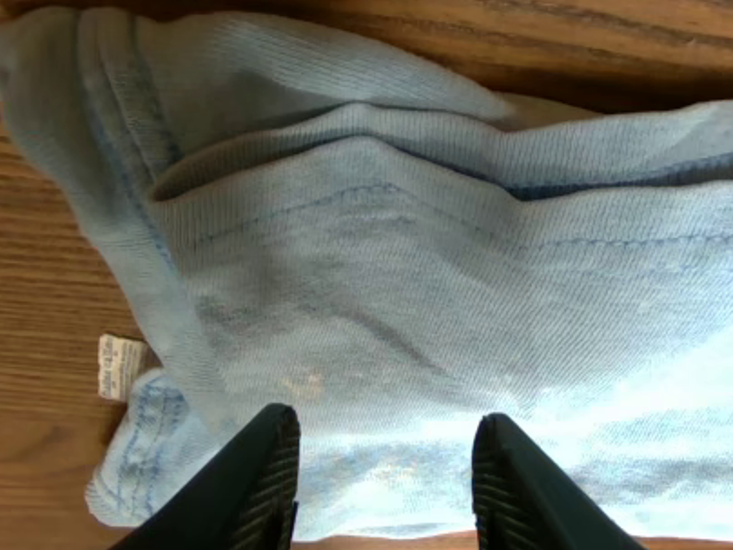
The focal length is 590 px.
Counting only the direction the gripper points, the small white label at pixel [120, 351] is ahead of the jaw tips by 5.3 cm.
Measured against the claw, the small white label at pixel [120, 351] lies left.
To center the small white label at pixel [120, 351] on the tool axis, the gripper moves 7.0 cm left and 2.5 cm down.
